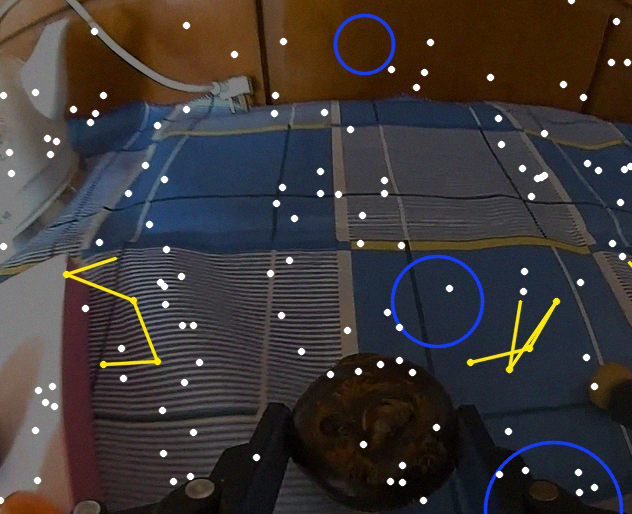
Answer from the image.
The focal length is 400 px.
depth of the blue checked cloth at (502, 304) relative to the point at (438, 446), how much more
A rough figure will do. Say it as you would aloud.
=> ten centimetres
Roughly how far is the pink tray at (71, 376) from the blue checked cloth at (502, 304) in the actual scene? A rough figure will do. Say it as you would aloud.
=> twenty-two centimetres
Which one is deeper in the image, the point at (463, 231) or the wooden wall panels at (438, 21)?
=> the wooden wall panels at (438, 21)
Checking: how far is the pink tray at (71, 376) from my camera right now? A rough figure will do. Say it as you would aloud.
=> fifteen centimetres
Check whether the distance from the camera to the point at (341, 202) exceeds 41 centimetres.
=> no
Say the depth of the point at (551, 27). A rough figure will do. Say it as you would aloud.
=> thirty-three centimetres
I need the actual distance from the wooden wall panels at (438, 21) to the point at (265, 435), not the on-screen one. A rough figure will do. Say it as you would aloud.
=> forty-one centimetres
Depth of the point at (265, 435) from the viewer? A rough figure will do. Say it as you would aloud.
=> ten centimetres
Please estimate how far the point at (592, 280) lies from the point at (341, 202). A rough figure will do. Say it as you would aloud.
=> seventeen centimetres
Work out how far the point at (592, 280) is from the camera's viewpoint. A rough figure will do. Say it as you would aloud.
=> twenty centimetres
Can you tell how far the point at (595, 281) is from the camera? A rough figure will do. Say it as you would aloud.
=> twenty centimetres
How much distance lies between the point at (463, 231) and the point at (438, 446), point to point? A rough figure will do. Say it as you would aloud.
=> seventeen centimetres
